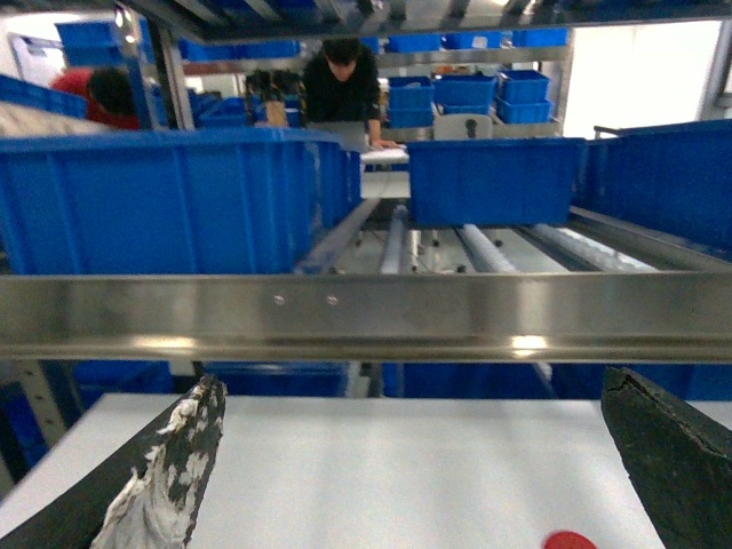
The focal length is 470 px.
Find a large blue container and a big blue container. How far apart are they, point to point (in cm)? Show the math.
Large blue container: pixel (166, 217), depth ≈ 47.7 cm
Big blue container: pixel (484, 182), depth ≈ 91.4 cm
Difference in the image plane ≈ 44.7 cm
Depth difference = 91.4 - 47.7 = 43.7 cm
Straight-line distance = √(difference in the image plane² + depth difference²) = √(44.7² + 43.7²) = 62.5 cm
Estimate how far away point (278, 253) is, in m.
0.494
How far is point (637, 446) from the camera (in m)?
0.091
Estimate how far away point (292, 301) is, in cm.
48.1
